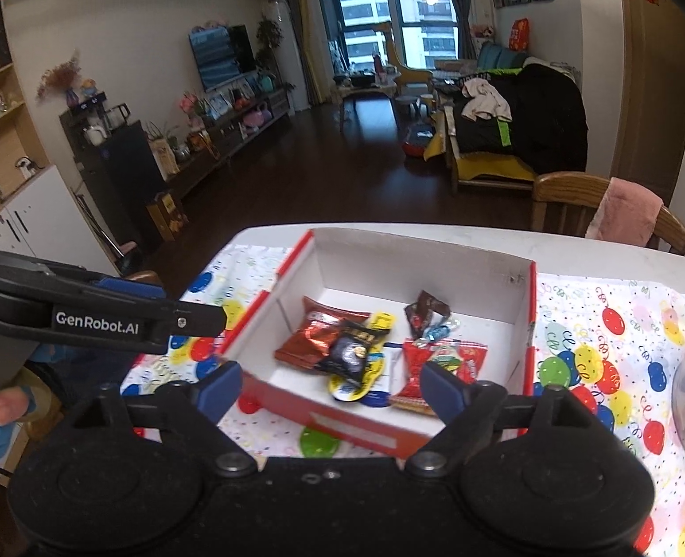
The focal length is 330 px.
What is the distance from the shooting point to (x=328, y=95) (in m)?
4.313

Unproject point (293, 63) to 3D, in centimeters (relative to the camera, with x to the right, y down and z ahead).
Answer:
(-65.3, -298.0, 384.6)

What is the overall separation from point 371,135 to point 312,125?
0.931 m

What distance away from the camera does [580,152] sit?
1457mm

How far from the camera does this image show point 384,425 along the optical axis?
223 mm

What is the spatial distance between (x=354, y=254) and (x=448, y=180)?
6.462 feet

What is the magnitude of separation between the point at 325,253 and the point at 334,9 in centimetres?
500.7

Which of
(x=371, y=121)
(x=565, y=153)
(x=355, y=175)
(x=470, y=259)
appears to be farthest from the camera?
(x=371, y=121)

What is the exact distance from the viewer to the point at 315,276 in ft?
1.498

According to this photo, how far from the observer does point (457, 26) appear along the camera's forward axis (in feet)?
10.877

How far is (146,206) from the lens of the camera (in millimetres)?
2028

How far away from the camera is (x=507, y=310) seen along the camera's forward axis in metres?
0.376

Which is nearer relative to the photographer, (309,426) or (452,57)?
(309,426)

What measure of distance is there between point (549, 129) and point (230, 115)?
2.973m

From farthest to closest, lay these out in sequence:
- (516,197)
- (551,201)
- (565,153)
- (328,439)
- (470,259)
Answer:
(516,197)
(565,153)
(551,201)
(470,259)
(328,439)

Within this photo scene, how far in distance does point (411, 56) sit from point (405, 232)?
4.542 metres

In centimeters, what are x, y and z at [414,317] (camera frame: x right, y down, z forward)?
(8.8, 4.7, 39.5)

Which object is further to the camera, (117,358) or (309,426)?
(117,358)

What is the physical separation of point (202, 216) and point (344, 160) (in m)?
1.235

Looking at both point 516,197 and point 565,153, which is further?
point 516,197

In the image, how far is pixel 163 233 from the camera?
84.91 inches

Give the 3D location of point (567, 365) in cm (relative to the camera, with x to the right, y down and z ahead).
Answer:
(27.8, 10.4, 32.7)

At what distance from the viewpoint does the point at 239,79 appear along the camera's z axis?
333.8cm
